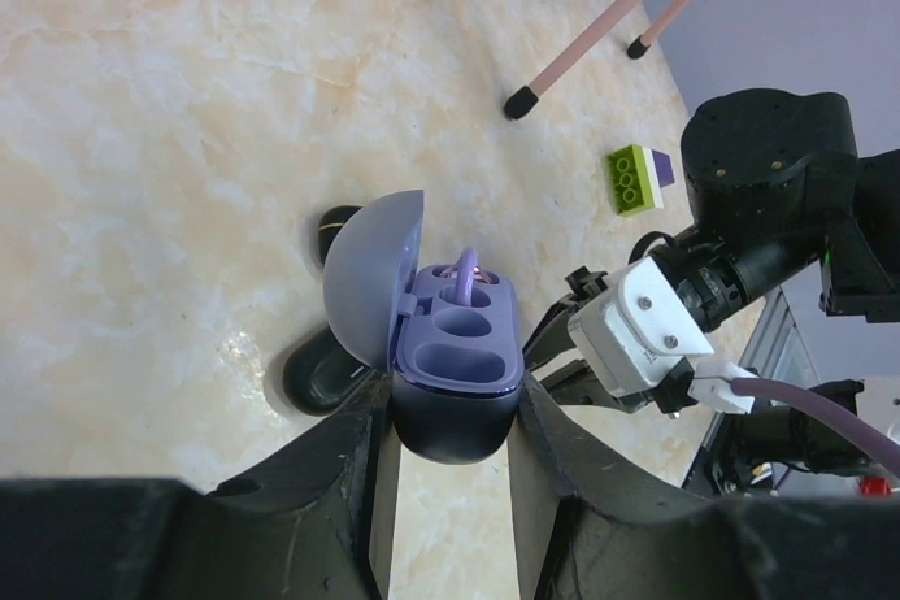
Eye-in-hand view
Planning a pinch grasp: is the green block @ x=635, y=194 narrower than the 23 mm finger gap?
no

How long is the green block @ x=635, y=194 physically, in mm?
I make the green block @ x=635, y=194 about 68 mm.

Of the two, the green block @ x=635, y=194 and the purple charging case @ x=444, y=344, which is closest to the camera?
The purple charging case.

